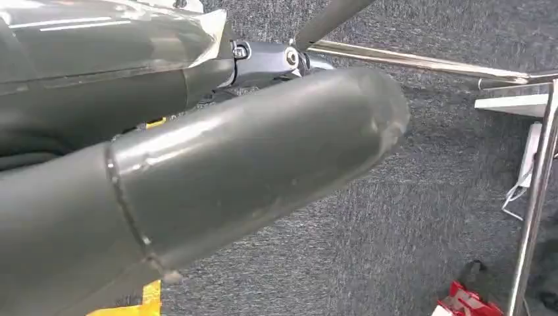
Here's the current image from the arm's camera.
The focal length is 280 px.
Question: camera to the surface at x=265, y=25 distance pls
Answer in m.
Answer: 0.461 m

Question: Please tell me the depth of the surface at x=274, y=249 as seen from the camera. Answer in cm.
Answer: 55.6 cm

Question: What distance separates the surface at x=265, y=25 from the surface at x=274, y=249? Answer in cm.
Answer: 41.0 cm

